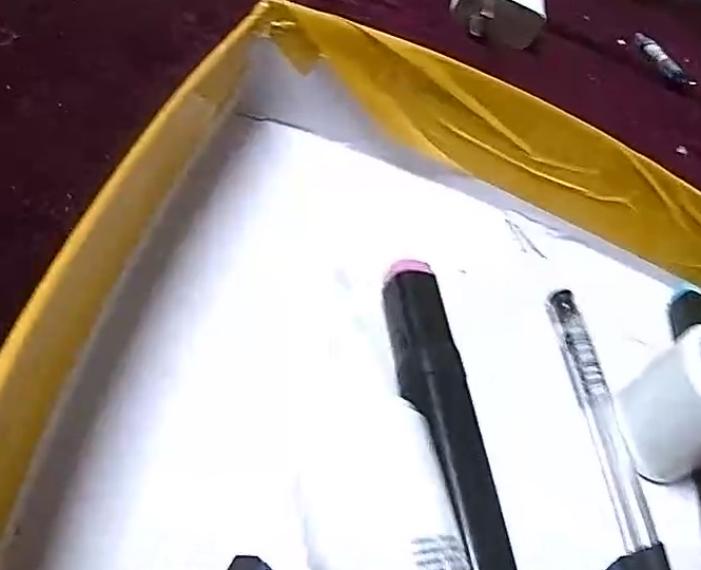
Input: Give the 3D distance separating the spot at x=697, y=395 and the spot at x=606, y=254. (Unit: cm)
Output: 8.9 cm.
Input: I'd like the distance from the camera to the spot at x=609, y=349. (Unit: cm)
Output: 19.2 cm.
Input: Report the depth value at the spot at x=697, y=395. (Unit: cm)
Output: 13.9 cm.
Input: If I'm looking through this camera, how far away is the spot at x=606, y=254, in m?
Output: 0.220 m.
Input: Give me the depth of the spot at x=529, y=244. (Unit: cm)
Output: 21.0 cm.
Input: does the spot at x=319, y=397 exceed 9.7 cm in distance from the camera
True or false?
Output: True.
